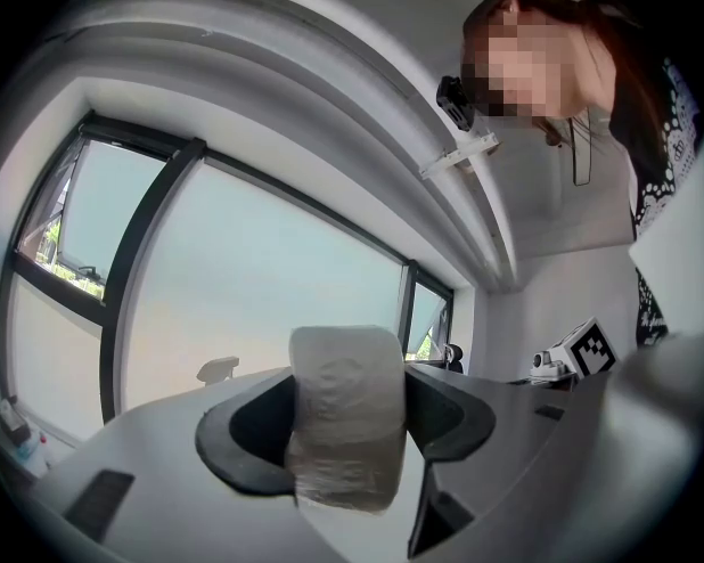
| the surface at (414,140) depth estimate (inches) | 25.0 |
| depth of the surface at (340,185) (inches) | 30.4 |
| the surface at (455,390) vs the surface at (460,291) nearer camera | surface at (455,390) |
